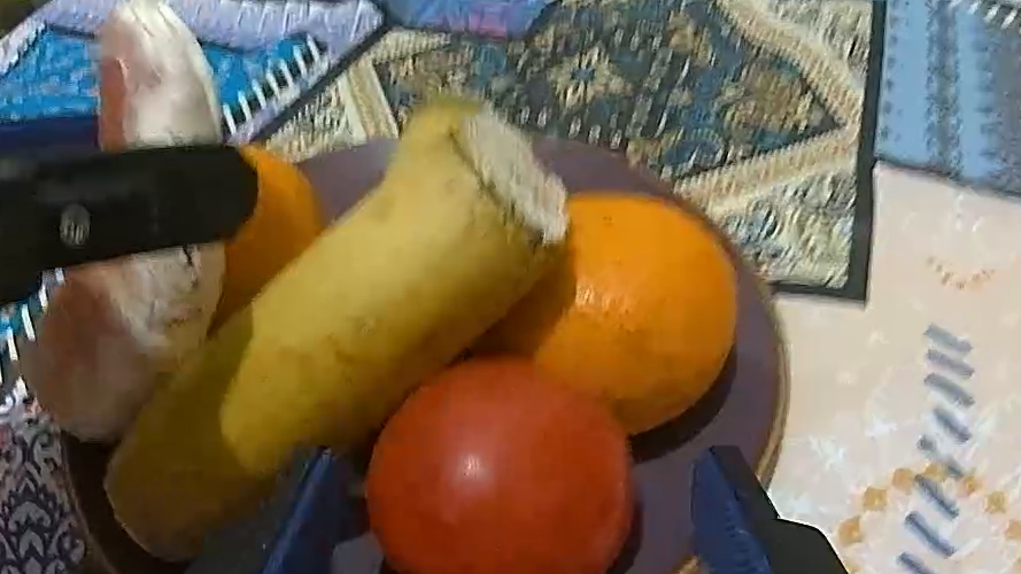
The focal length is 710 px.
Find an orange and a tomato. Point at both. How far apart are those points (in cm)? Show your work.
Orange: pixel (626, 309), depth: about 14.2 cm
Tomato: pixel (500, 487), depth: about 11.5 cm
Difference in the image plane: about 3.8 cm
Depth difference = 14.2 - 11.5 = 2.7 cm
Total distance = sqrt(difference in the image plane^2 + depth difference^2) = sqrt(3.8^2 + 2.7^2) = 4.7 cm
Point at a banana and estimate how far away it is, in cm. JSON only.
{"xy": [350, 332], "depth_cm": 12.1}
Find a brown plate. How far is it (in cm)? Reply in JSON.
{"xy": [665, 537], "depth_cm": 13.7}
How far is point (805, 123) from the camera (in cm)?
24.8
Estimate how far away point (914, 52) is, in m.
0.26
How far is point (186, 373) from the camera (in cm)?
13.1
